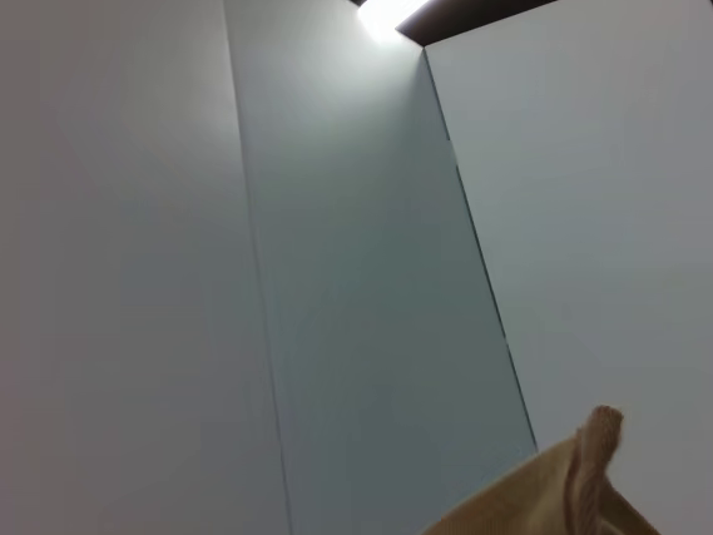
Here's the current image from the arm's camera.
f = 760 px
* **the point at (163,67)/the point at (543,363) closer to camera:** The point at (163,67)
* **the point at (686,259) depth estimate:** 93.8 cm
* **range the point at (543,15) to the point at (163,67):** 66.2 cm
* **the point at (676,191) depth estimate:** 97.5 cm
